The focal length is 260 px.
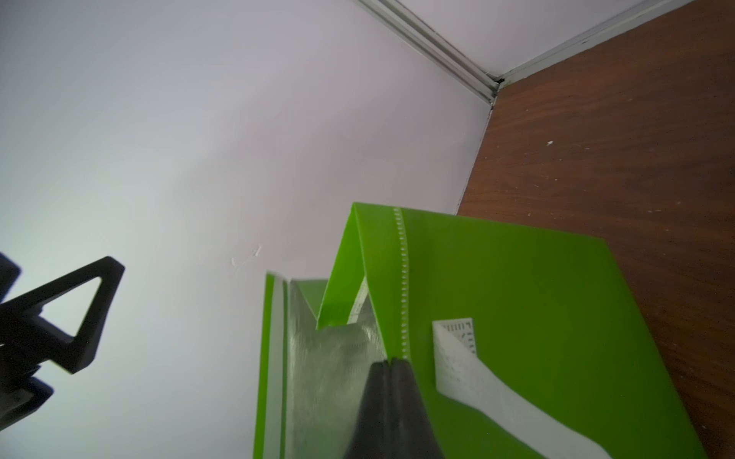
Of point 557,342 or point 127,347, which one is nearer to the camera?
point 557,342

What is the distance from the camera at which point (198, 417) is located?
0.473m

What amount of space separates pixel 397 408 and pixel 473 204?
0.469 meters

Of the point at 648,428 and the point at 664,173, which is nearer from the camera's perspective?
the point at 648,428

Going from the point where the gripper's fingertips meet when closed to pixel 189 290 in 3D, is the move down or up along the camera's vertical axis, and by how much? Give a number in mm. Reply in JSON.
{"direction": "down", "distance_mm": 47}

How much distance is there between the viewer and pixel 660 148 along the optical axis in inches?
10.44

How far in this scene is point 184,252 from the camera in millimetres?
437

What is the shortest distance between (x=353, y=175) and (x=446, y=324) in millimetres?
443

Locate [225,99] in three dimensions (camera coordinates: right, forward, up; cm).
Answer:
(-24.9, 42.7, 20.4)

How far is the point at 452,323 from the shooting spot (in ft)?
0.368

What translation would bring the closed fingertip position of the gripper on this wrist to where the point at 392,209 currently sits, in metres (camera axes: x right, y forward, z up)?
(0.008, 0.029, 0.060)

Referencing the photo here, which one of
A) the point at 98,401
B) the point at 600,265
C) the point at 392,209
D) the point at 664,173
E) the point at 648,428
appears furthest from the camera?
the point at 98,401

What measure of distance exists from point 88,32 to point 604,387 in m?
0.662

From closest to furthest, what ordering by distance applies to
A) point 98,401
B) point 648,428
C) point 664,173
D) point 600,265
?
point 648,428, point 600,265, point 664,173, point 98,401

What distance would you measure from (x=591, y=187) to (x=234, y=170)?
527mm

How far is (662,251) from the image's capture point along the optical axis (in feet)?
0.788

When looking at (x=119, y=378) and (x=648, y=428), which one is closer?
(x=648, y=428)

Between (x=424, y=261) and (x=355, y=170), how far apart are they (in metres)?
0.429

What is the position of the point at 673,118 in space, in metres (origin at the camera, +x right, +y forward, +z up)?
(0.306, 0.264, 0.107)

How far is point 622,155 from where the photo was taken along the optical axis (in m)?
0.295

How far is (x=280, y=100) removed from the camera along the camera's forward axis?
0.461m

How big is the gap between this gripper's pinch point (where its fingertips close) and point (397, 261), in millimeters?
43

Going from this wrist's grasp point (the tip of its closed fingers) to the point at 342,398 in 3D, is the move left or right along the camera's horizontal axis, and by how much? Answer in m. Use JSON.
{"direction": "left", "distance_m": 0.026}

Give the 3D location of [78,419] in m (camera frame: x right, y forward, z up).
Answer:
(-0.480, 0.415, -0.283)

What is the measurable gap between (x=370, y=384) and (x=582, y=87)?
0.475m

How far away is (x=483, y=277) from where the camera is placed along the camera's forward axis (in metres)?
0.131

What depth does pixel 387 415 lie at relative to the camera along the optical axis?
0.066m
